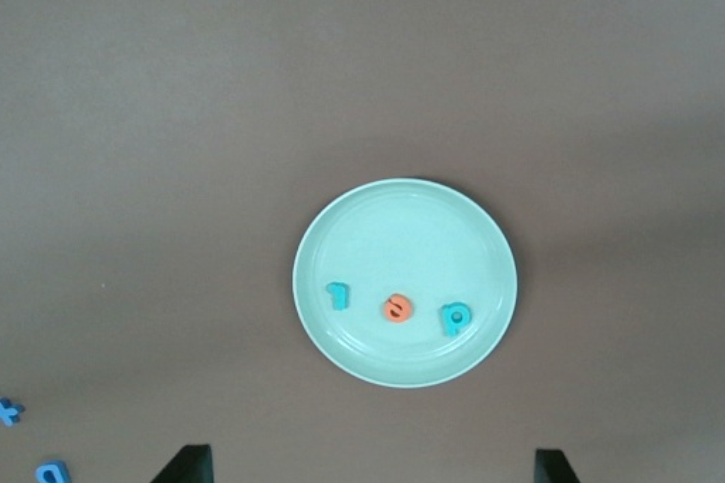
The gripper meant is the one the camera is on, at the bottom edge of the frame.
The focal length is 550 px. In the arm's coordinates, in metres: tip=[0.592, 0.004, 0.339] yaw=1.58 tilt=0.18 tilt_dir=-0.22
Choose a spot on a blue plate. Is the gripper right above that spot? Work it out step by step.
Blue plate: at (397, 239)
Where the gripper would land: (414, 219)
Gap right in the image ≈ -0.015 m
Gap up in the image ≈ -0.019 m
Image right, in the arm's axes = (cos(yaw), sin(yaw)) = (cos(1.58), sin(1.58)) = (-0.009, 1.000)
Image up, in the arm's axes = (-sin(yaw), cos(yaw)) = (-1.000, -0.009)
Move = gap right * image right + gap up * image up = -0.015 * (-0.009, 1.000) + (-0.019) * (-1.000, -0.009) = (0.019, -0.015) m
New position = tip + move = (0.592, 0.004) + (0.019, -0.015) = (0.611, -0.011) m
Length of the move = sqrt(0.019^2 + (-0.015)^2) = 0.024 m
Lined up (within 0.02 m)? 0.024 >= 0.02, so no
